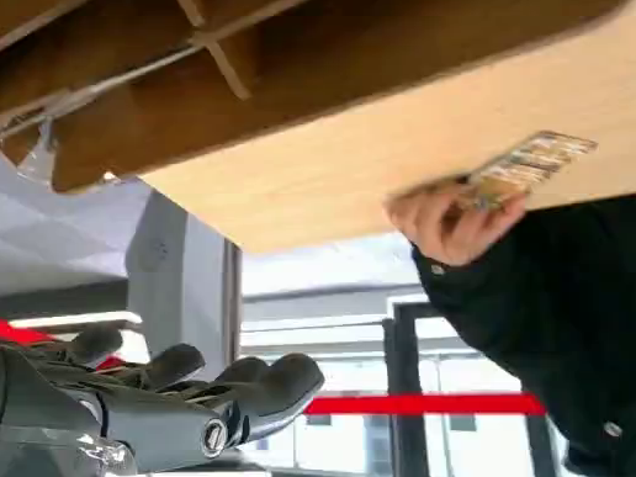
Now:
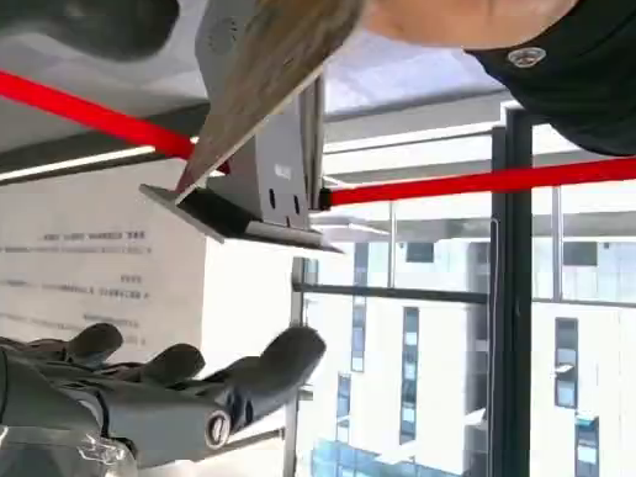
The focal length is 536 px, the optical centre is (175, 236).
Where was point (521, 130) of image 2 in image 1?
[407, 321]
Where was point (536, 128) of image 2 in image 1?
[418, 321]
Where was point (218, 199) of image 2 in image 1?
hidden
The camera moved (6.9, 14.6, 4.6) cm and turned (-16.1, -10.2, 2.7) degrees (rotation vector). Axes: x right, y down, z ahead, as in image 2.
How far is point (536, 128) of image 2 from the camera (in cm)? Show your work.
Same point in image 1: (418, 321)
Lens distortion: small
With the camera's turn undone = (418, 321) rotated by (16.1, 10.2, -2.7) degrees = (545, 155)
Parallax in y = 155 - 128 = 27 px
Pixels from centre = 155 - 236 = -81 px
Depth = (focal length × move down - pixels from centre × move ahead) / parallax = (536 × 14.6 - (-81) × 4.6) / 27 = (7825.6 - (-372.6)) / 27 = 8198.2 / 27 = 303.6 cm
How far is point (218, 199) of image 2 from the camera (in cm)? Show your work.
Same point in image 1: hidden, so can't triangulate
Depth by eye ≈ 128.3 cm
